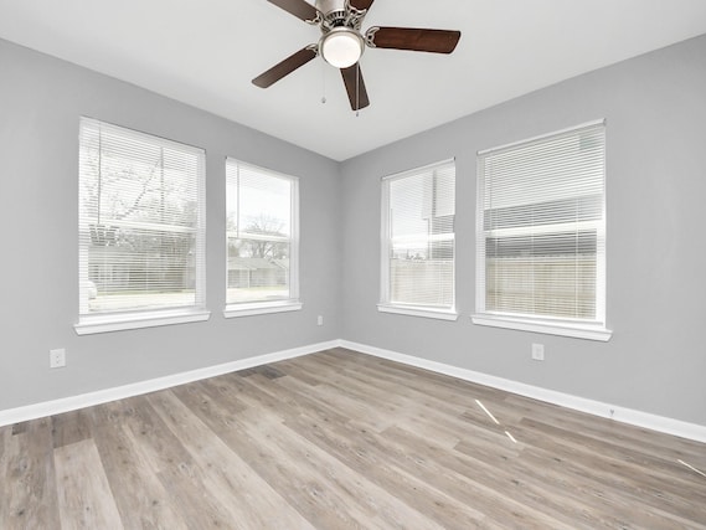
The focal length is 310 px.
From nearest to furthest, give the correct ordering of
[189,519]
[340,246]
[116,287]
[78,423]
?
1. [189,519]
2. [78,423]
3. [116,287]
4. [340,246]

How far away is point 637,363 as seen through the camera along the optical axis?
2330 mm

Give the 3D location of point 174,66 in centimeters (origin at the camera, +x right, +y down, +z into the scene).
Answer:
(-141, -156, 234)

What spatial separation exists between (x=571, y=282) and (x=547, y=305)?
0.89ft

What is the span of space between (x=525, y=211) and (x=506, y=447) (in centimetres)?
196

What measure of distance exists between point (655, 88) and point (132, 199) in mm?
4126

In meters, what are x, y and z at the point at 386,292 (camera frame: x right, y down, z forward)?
(0.41, 0.35, 3.96)

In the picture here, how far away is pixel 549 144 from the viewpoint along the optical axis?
2.78 meters

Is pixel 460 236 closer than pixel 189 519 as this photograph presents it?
No

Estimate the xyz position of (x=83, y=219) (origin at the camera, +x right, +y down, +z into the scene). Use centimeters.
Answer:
(-215, -37, 233)

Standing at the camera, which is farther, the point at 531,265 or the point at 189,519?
the point at 531,265

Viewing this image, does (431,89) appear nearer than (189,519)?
No

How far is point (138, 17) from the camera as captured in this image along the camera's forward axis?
1.88m

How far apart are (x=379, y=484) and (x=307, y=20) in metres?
2.44

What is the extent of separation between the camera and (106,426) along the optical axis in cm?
203

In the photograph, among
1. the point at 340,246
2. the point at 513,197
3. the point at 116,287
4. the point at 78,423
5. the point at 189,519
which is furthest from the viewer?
the point at 340,246

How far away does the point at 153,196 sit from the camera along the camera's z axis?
2700 millimetres

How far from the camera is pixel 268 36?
206 cm

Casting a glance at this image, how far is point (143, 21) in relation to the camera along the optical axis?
1.91m

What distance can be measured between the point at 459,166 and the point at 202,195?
2637 mm

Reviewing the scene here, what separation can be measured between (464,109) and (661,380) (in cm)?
267

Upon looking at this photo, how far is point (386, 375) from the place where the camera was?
323cm

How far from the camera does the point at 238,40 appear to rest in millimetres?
2090
